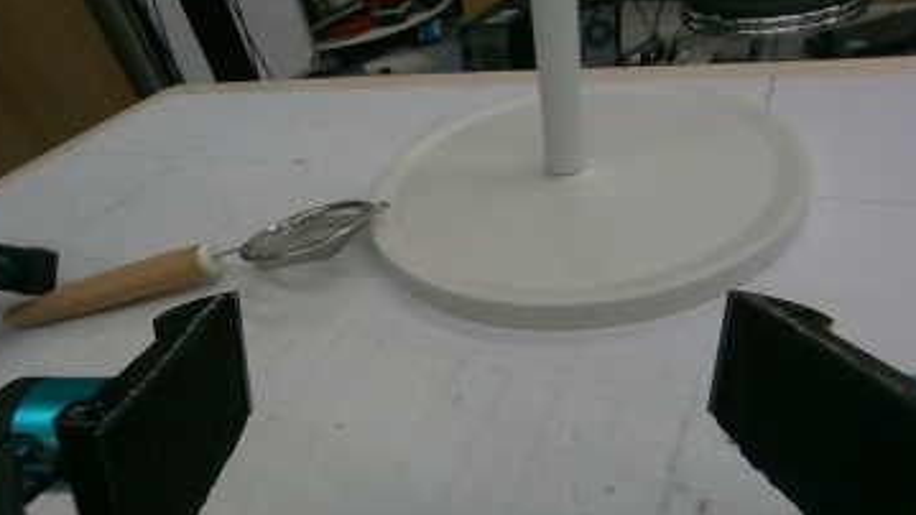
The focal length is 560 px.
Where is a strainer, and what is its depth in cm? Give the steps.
Location: (307, 230)
Endpoints: (10, 325), (372, 218)
Size in pixels = √((372 - 10)² + (325 - 218)²) = 377 px
True size ≈ 20.6 cm
Distance = focal length · true size / size in pixels = 560 · 20.6 / 377 = 30.6 cm
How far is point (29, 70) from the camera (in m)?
1.696
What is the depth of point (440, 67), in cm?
240.5
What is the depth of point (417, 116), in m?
0.406
